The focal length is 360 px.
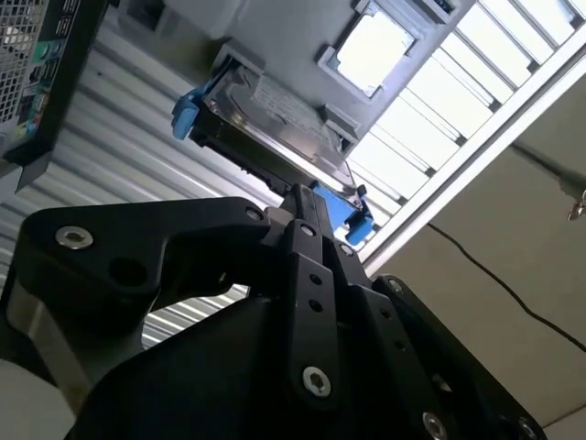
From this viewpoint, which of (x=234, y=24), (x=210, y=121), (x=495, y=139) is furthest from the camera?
(x=495, y=139)

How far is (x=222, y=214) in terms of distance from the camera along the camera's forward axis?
0.10 metres

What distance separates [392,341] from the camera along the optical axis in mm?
82

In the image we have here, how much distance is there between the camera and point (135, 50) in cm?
29.2

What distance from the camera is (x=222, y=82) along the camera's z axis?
208 millimetres

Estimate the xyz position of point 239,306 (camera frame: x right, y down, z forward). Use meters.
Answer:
(-0.012, 0.020, 0.083)

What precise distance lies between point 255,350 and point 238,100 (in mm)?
154

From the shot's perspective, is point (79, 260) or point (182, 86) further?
point (182, 86)

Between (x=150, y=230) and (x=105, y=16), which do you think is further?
(x=105, y=16)

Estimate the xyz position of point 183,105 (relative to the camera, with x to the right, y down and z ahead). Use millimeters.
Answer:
(-50, -52, 164)

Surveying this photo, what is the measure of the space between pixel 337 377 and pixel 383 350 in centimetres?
1.6

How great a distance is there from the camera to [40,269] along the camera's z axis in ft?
0.21

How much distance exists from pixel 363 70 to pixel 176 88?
0.515 feet

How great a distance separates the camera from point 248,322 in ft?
0.26

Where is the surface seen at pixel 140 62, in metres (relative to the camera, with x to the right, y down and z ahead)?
(-0.126, -0.129, 0.297)

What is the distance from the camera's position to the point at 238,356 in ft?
0.23

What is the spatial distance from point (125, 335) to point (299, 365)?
3.4 centimetres

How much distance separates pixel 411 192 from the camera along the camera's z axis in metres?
0.37

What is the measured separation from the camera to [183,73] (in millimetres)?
300

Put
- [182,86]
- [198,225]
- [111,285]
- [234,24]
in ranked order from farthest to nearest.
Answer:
[182,86] → [234,24] → [198,225] → [111,285]

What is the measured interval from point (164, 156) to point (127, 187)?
5.4 cm

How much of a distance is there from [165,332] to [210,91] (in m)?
0.38

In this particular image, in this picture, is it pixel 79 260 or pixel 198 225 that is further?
pixel 198 225
